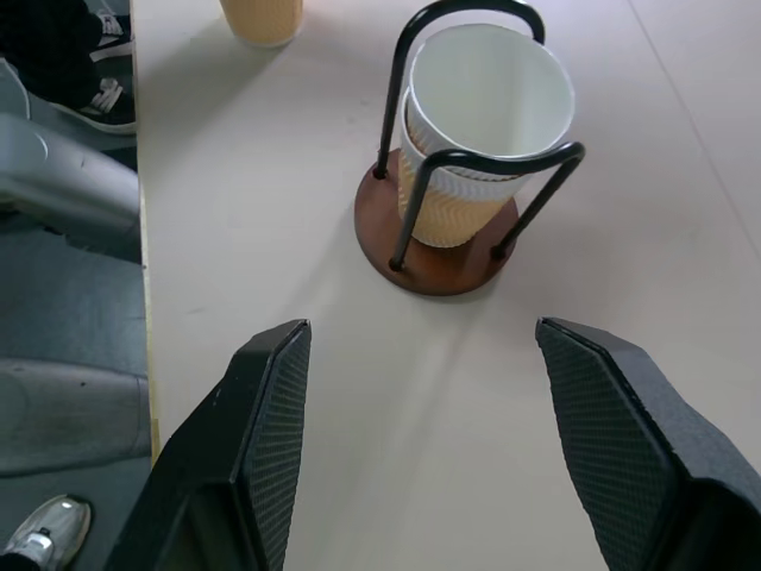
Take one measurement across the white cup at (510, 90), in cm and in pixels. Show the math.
Physical size ~ 7.0 cm
Edge pixels: (409, 86), (573, 94)
Size in the image = sqrt((573 - 409)**2 + (94 - 86)**2) = 164 px
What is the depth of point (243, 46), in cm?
33.8
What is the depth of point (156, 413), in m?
0.254
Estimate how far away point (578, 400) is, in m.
0.085
